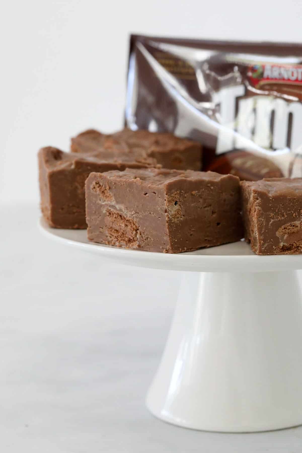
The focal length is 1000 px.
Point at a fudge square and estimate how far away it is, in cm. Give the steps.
Location: (163, 209)
Edge pixels: (87, 208), (239, 210)
Span in pixels = sqrt((239 - 87)**2 + (210 - 208)**2) = 152 px
Physical span ~ 5.6 cm
Depth = focal length * physical span / span in pixels = 1000 * 5.6 / 152 = 36.8 cm
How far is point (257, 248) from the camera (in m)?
0.353
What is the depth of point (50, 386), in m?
0.431
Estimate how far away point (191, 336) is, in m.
0.406
